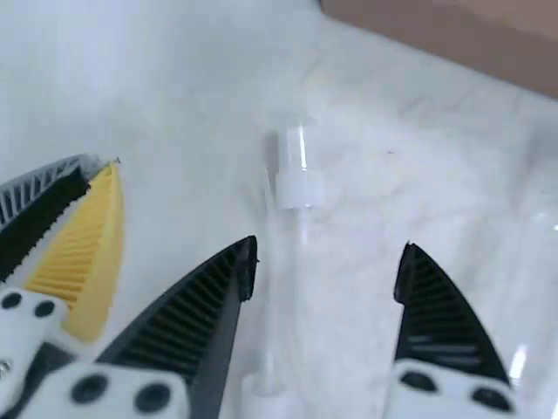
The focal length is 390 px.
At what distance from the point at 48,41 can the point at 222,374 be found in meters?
0.227

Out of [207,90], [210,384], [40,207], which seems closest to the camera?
[210,384]

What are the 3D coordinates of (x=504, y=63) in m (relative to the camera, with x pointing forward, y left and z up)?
(0.163, -0.090, 0.061)

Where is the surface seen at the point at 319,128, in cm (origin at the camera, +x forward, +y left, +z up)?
(19.3, -1.6, 4.0)

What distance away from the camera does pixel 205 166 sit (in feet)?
0.678

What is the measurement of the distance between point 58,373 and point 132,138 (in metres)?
0.165

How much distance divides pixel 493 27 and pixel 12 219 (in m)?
0.189

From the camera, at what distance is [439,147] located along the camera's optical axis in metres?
0.181

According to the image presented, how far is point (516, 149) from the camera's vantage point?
0.173 meters

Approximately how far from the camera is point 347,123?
19.0 centimetres

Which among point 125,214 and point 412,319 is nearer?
point 412,319

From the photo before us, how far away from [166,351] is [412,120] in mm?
148

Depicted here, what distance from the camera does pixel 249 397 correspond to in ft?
0.655

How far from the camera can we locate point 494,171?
17.5 centimetres

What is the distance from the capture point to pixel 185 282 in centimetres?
10.8

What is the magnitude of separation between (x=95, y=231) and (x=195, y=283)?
55 millimetres

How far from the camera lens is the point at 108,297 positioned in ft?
0.441

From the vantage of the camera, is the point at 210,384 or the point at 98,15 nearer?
the point at 210,384

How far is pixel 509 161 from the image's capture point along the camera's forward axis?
0.570 feet

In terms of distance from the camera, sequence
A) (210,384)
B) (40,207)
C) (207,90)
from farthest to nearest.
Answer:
(207,90) → (40,207) → (210,384)

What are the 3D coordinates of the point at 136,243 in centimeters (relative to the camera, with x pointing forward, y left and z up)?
(21.5, 8.2, -1.9)

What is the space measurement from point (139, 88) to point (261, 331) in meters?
0.146

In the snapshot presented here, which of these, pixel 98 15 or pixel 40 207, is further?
pixel 98 15
